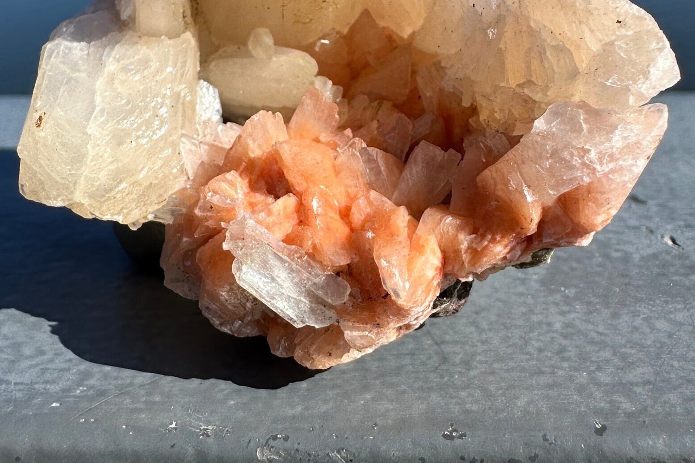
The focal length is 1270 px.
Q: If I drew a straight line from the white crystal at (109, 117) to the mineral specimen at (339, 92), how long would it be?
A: 22 mm.
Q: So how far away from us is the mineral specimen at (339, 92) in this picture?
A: 123 mm.
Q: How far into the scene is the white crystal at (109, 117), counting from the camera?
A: 120 mm.
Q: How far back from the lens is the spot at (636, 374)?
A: 121 mm.
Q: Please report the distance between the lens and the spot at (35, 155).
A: 120 mm.
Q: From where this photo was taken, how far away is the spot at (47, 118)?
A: 120 mm.
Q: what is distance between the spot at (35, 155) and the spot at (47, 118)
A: 4 mm.
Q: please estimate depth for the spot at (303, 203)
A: 120 mm.
